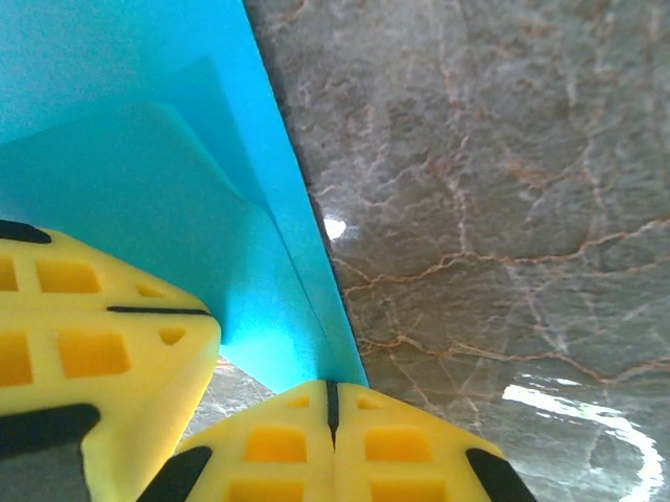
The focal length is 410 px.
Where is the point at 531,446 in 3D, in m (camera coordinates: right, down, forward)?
(0.037, 0.039, 0.079)

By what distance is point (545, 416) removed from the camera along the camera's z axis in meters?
0.074

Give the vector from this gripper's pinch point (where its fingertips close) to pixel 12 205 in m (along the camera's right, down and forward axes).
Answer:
(-0.077, -0.045, 0.001)

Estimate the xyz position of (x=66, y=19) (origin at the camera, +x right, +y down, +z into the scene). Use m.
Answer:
(-0.043, -0.036, 0.064)

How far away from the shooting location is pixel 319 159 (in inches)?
2.50

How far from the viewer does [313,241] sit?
71 mm

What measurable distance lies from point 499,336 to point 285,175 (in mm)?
44

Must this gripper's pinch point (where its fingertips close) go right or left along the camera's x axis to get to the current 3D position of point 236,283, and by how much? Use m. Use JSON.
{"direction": "left", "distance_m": 0.021}

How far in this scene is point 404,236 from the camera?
65 millimetres

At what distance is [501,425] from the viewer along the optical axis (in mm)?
79

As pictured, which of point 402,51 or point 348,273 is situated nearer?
point 402,51

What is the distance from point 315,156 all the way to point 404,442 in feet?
0.165

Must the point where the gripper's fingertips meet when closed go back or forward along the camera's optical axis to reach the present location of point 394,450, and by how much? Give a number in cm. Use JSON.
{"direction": "back", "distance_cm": 2.3}

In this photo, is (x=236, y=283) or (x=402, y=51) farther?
(x=236, y=283)

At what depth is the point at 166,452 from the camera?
0.238 feet

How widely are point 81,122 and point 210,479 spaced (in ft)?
0.212

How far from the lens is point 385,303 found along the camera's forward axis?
7.4 centimetres

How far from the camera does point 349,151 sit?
0.061 m

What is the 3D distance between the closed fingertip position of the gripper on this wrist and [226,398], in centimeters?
3.7

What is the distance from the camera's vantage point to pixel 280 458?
7.1 cm

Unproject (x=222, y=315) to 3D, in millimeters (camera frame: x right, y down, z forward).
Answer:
(-25, 15, 89)

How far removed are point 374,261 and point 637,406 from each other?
0.048 m

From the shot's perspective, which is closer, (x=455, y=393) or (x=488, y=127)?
(x=488, y=127)

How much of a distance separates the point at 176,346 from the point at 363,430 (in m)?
0.036

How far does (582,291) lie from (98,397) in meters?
0.070
